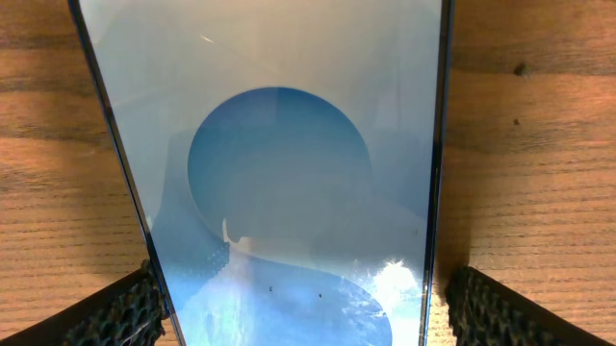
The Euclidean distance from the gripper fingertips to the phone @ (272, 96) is 0.057 m.
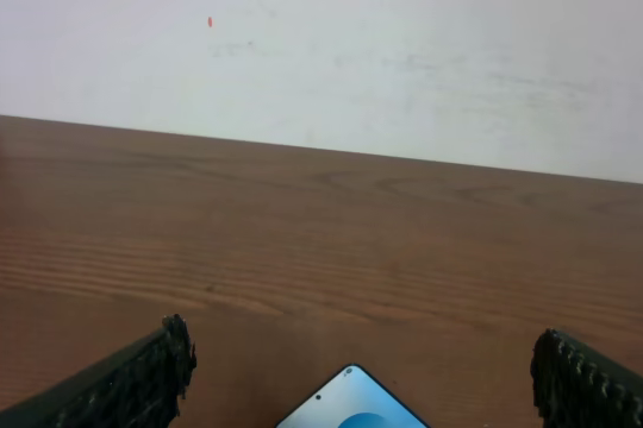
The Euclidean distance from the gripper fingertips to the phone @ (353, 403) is 0.175 m.
